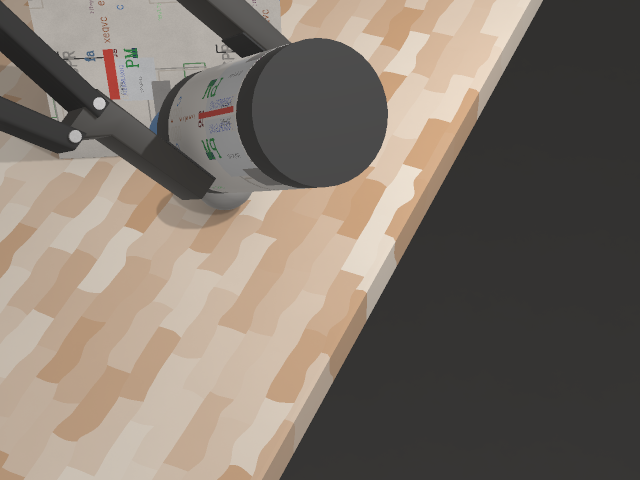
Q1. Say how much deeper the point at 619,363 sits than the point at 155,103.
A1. About 110.5 centimeters.

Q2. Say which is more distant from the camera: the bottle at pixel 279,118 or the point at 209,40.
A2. Farther: the point at 209,40

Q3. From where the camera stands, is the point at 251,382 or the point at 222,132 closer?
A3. The point at 222,132 is closest.

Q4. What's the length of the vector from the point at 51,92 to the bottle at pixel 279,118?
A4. About 10.2 centimeters.

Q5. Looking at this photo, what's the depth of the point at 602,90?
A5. I'd estimate 246.7 centimeters.

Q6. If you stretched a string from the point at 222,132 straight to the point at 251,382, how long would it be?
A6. About 33.5 centimeters apart.

